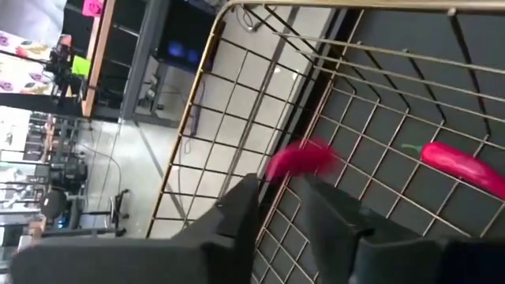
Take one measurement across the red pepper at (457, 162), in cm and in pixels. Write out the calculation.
True span ≈ 1.5 cm
Edge pixels: (452, 174), (462, 152)
Apparent span = √((462 − 452)² + (174 − 152)²) = 24 px
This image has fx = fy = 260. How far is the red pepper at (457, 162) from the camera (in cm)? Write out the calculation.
Depth = focal length × true span ÷ apparent span = 260 × 1.5 ÷ 24 = 16.2 cm
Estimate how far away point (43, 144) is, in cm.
374.7
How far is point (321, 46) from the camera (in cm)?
25.0
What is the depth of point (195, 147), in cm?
241.5
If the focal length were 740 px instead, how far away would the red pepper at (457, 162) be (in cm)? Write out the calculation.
Depth = focal length × true span ÷ apparent span = 740 × 1.5 ÷ 24 = 46.2 cm
